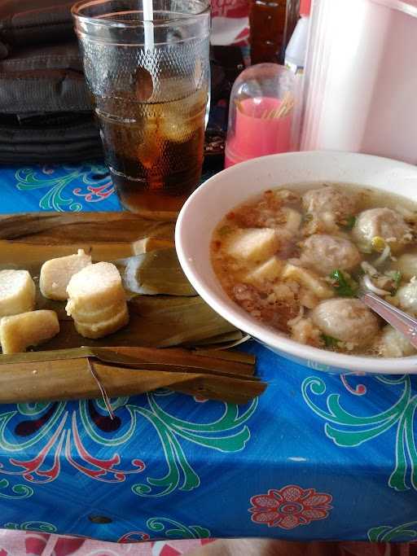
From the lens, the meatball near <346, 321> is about 0.378m away.
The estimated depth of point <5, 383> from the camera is 0.372m.
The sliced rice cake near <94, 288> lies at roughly 0.392m from the camera.
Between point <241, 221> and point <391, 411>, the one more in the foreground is point <391, 411>.
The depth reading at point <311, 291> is 0.408m.
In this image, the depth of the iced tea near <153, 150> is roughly 0.487m.
